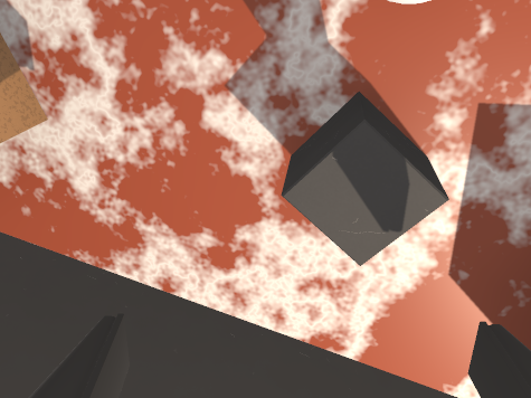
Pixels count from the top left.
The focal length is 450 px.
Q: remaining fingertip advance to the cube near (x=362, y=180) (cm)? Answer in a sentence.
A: In the pointing direction, the distance still to close between the jaws and the cube near (x=362, y=180) is 3.0 centimeters.
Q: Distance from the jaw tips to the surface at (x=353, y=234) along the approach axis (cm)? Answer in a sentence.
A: Counting only the direction the gripper points, the surface at (x=353, y=234) is ahead of the jaw tips by 3.0 centimeters.
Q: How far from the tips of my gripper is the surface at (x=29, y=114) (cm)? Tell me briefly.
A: The surface at (x=29, y=114) sits 12.1 centimeters from the gripper's fingertips.
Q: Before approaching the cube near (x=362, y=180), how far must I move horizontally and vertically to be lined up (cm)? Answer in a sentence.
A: Relative to where the gripper currently aims, the cube near (x=362, y=180) lies 1.9 centimeters to the right and 2.8 centimeters up.
